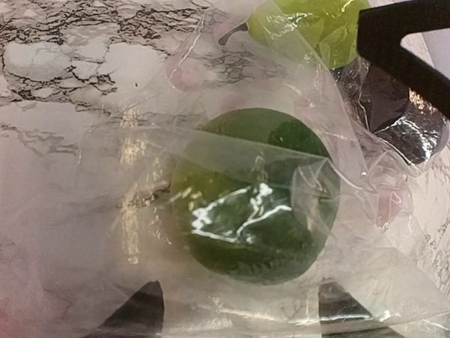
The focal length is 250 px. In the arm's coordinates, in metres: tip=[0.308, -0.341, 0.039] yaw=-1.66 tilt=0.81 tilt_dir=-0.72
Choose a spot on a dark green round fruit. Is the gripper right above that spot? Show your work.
Dark green round fruit: at (244, 229)
Spot straight below the gripper: (209, 279)
Offset right in the image ≈ -0.001 m
Offset up in the image ≈ 0.028 m
Image right, in the arm's axes = (cos(yaw), sin(yaw)) = (cos(-1.66), sin(-1.66)) = (-0.089, -0.996)
Image up, in the arm's axes = (-sin(yaw), cos(yaw)) = (0.996, -0.089)
Move = offset right × image right + offset up × image up = -0.001 × (-0.089, -0.996) + 0.028 × (0.996, -0.089) = (0.028, -0.001) m
New position = tip + move = (0.308, -0.341) + (0.028, -0.001) = (0.336, -0.342) m
Distance to move = √(0.028² + (-0.001)²) = 0.028 m
Lined up (within 0.02 m)? 0.028 ≥ 0.02, so no
